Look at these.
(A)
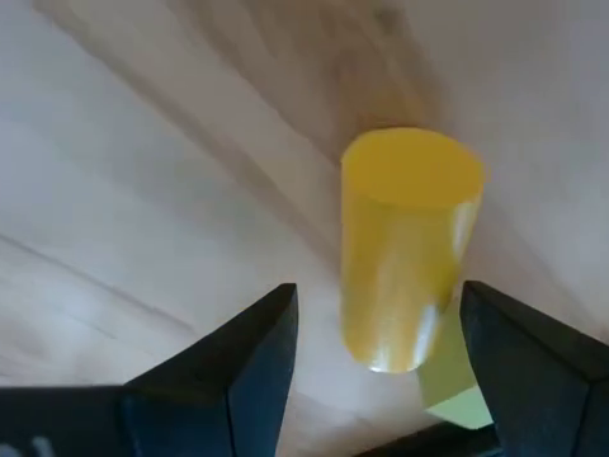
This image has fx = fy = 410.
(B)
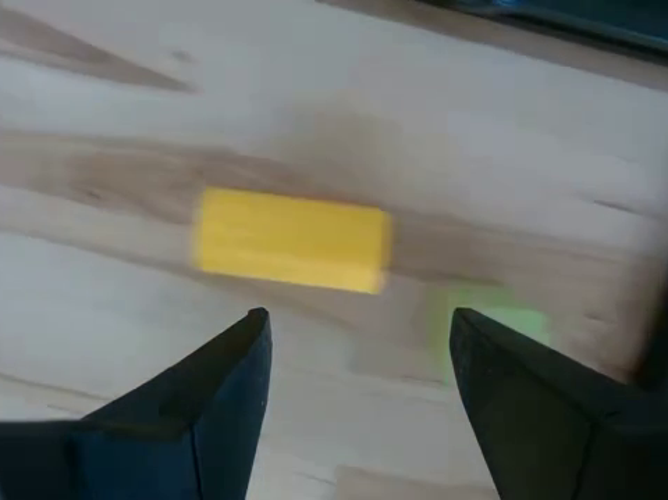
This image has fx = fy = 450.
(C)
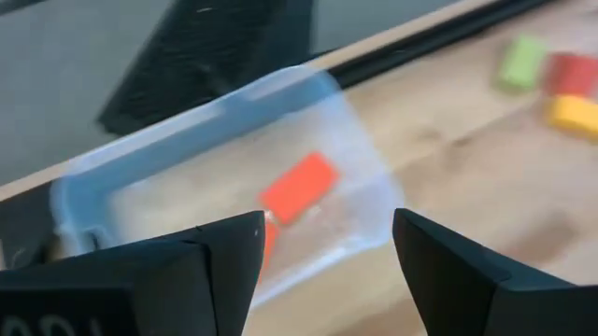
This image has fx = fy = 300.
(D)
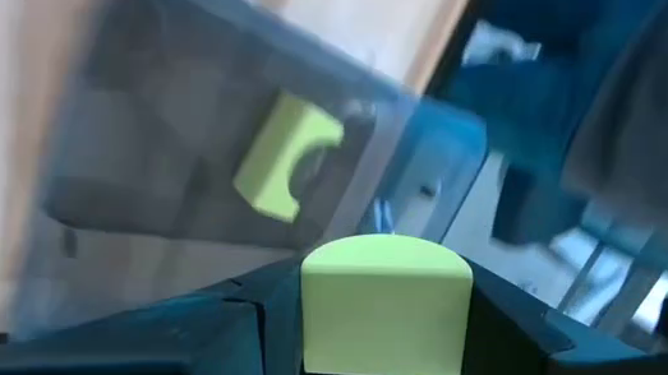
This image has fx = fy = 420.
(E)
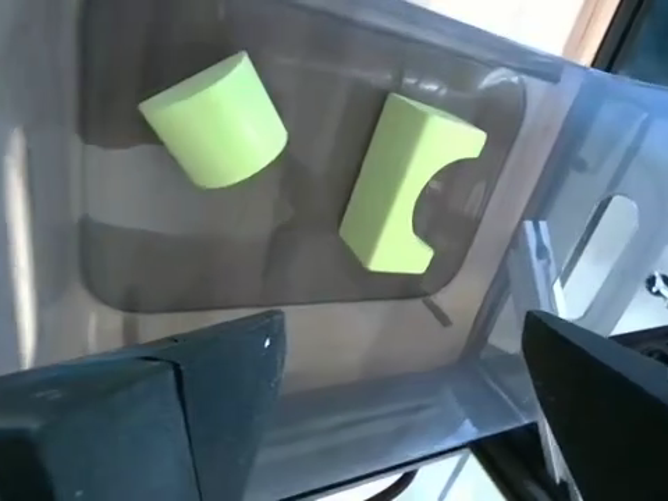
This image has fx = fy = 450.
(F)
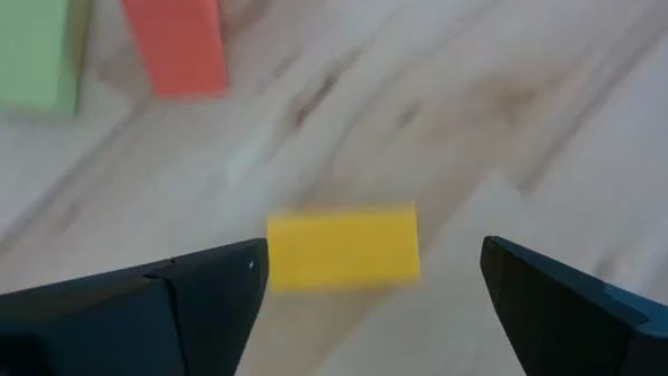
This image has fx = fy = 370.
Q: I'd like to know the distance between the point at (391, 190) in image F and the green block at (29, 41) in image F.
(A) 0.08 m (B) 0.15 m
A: (B) 0.15 m
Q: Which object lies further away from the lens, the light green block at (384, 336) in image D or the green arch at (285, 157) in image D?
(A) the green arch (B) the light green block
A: (A) the green arch
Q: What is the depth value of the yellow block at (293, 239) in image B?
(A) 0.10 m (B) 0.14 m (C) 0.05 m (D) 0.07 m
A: (B) 0.14 m
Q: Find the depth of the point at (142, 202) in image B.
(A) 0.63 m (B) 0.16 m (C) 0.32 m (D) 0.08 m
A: (B) 0.16 m
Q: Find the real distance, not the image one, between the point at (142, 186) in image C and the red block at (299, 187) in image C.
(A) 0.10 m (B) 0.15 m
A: (B) 0.15 m
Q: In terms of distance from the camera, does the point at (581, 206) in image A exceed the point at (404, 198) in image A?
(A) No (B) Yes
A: (B) Yes
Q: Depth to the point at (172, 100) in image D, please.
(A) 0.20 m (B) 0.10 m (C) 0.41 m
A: (A) 0.20 m
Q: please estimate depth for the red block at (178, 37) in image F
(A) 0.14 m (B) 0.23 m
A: (A) 0.14 m
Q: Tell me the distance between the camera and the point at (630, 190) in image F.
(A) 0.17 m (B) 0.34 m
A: (A) 0.17 m
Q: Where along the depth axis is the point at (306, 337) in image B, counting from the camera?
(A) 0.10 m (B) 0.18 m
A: (B) 0.18 m
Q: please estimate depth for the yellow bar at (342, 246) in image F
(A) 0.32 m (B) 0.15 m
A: (B) 0.15 m
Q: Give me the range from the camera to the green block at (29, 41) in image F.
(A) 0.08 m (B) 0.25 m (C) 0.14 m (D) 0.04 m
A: (C) 0.14 m
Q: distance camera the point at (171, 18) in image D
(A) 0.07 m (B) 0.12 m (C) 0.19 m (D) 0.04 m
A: (C) 0.19 m
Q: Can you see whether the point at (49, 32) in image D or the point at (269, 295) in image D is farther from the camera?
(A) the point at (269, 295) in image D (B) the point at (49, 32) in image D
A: (B) the point at (49, 32) in image D
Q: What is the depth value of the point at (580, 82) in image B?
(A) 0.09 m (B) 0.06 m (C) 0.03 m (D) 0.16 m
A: (D) 0.16 m
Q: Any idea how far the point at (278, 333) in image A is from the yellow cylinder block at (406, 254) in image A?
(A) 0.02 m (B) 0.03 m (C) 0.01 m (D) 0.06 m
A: (B) 0.03 m
